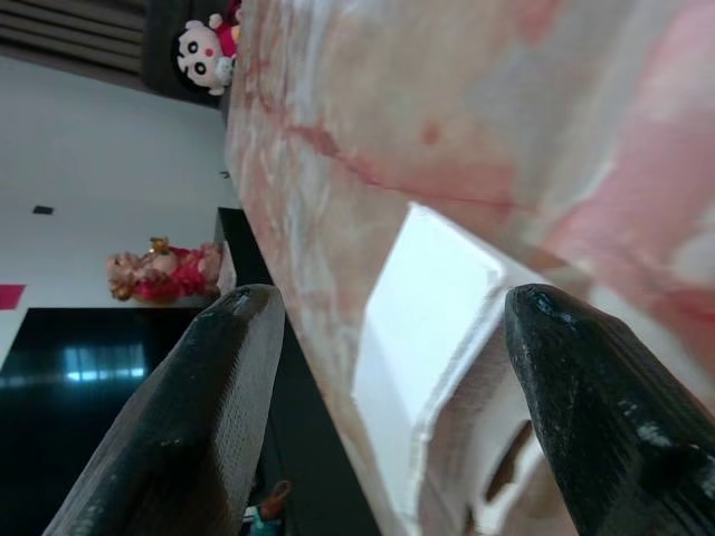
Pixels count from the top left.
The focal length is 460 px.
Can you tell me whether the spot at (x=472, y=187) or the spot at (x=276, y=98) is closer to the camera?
spot at (x=472, y=187)
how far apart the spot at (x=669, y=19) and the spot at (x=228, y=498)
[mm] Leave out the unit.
141
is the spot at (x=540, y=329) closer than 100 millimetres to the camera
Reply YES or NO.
YES
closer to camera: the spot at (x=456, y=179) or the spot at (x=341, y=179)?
spot at (x=456, y=179)
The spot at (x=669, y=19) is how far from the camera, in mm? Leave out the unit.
107
